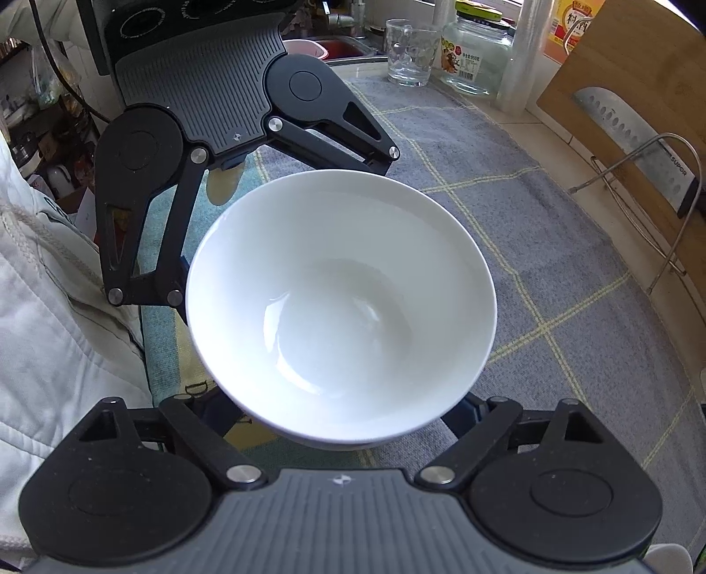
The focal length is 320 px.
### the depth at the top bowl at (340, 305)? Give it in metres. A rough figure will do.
0.14m or so.

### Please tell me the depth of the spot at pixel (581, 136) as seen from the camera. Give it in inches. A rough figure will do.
That's 10in.

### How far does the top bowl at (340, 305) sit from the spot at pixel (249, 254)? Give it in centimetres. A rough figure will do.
Roughly 4cm.

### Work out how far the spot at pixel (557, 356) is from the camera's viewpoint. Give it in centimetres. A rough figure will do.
Maybe 19cm.

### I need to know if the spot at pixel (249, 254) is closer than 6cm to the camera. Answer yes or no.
No

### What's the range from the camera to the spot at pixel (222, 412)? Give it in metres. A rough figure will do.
Around 0.11m.

